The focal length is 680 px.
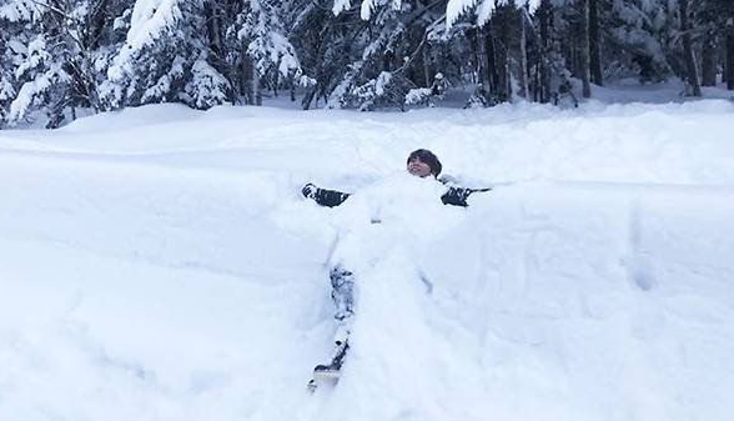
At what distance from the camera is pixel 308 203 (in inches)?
195

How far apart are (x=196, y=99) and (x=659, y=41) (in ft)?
47.4

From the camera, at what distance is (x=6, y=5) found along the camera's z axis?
1466cm

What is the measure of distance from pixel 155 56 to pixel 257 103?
256 cm

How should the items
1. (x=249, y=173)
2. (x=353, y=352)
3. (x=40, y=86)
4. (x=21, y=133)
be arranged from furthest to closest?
(x=40, y=86), (x=21, y=133), (x=249, y=173), (x=353, y=352)

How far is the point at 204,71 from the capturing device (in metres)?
12.6

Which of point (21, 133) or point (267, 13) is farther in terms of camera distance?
point (267, 13)

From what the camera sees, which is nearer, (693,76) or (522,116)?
(522,116)

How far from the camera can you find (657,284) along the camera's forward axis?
350 centimetres

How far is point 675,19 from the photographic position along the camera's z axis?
2097 centimetres

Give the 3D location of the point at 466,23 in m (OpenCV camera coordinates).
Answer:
(1.48, -2.80, 10.19)

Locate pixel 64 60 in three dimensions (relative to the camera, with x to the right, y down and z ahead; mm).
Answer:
(-5974, -2957, 13554)

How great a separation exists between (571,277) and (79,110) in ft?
48.1

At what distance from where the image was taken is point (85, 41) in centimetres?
1353

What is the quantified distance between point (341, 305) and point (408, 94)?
7678 millimetres

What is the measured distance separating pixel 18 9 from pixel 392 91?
8.73 m

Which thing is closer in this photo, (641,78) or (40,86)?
(40,86)

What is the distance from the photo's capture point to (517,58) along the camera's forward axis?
11239 millimetres

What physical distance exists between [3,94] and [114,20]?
4.58m

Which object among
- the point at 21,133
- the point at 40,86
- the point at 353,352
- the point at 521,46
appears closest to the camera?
the point at 353,352

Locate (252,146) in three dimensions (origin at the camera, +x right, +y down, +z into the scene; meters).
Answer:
(-1.27, -0.71, 7.64)

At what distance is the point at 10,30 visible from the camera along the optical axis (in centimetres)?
1595

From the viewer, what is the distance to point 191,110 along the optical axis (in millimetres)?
11067
